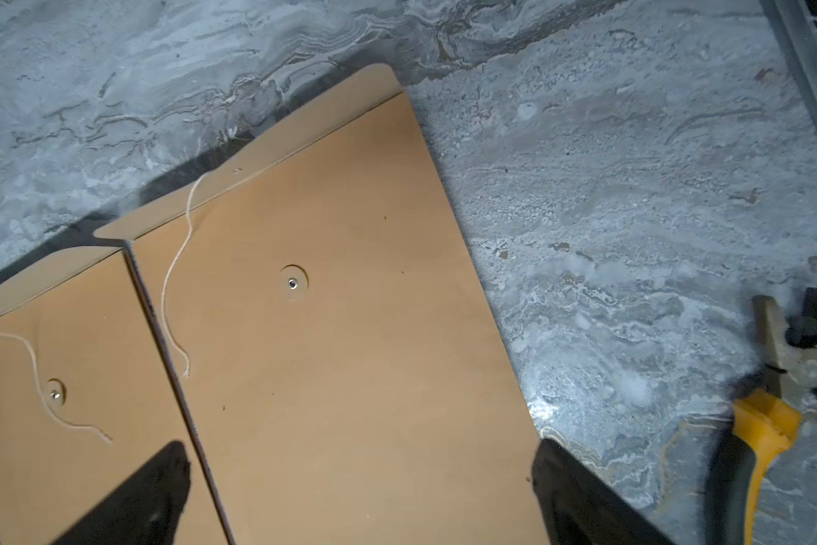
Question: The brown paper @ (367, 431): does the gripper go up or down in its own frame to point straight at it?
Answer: down

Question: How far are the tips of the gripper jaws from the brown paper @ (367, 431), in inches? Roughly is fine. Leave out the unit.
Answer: 6

